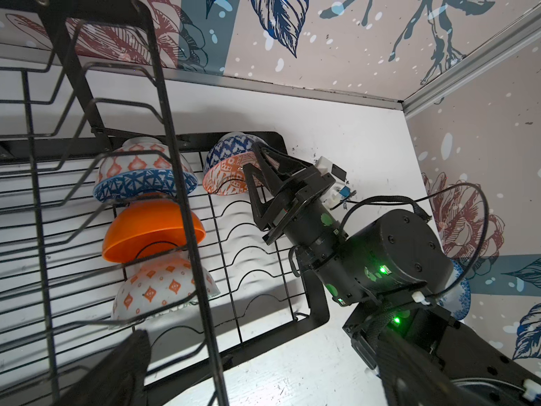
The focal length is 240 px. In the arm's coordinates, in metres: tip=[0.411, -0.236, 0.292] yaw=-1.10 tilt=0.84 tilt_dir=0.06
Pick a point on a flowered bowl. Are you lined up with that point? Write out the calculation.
Flowered bowl: pixel (231, 154)
Going straight down, the gripper lands at: (179, 298)
Gap right in the picture ≈ 0.035 m
Gap up in the picture ≈ 0.166 m
Picture right, in the arm's axes = (cos(yaw), sin(yaw)) = (cos(-1.10), sin(-1.10)) = (0.454, -0.891)
Picture up, in the arm's axes = (-sin(yaw), cos(yaw)) = (0.891, 0.454)
Move = gap right * picture right + gap up * picture up = 0.035 * (0.454, -0.891) + 0.166 * (0.891, 0.454) = (0.164, 0.044) m
Target = tip + move = (0.411, -0.236) + (0.164, 0.044) = (0.575, -0.192) m
Distance to move = sqrt(0.164^2 + 0.044^2) = 0.170 m
Lined up (within 0.02 m)? 0.170 >= 0.02, so no
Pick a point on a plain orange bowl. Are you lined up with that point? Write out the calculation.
Plain orange bowl: pixel (149, 222)
Going straight down, the gripper lands at: (179, 298)
Gap right in the picture ≈ -0.048 m
Gap up in the picture ≈ 0.076 m
Picture right, in the arm's axes = (cos(yaw), sin(yaw)) = (cos(-1.10), sin(-1.10)) = (0.454, -0.891)
Picture up, in the arm's axes = (-sin(yaw), cos(yaw)) = (0.891, 0.454)
Move = gap right * picture right + gap up * picture up = -0.048 * (0.454, -0.891) + 0.076 * (0.891, 0.454) = (0.046, 0.077) m
Target = tip + move = (0.411, -0.236) + (0.046, 0.077) = (0.457, -0.159) m
Distance to move = sqrt(0.046^2 + 0.077^2) = 0.090 m
Lined up (within 0.02 m)? 0.090 >= 0.02, so no
